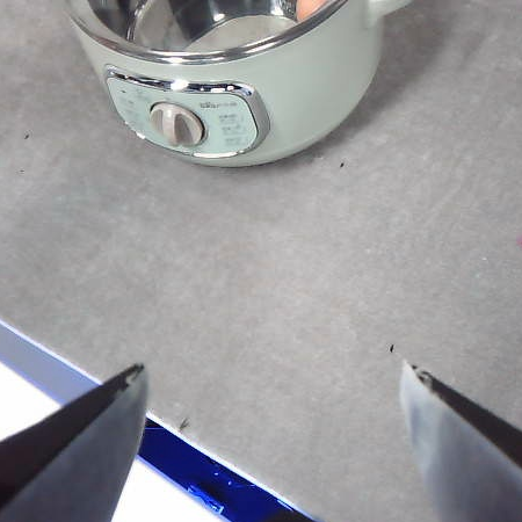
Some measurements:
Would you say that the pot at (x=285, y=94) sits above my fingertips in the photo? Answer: yes
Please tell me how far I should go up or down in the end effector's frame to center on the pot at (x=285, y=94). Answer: up by 5.9 cm
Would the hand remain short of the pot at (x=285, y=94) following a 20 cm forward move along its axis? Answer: yes
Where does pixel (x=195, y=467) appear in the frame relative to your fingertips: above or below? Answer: below
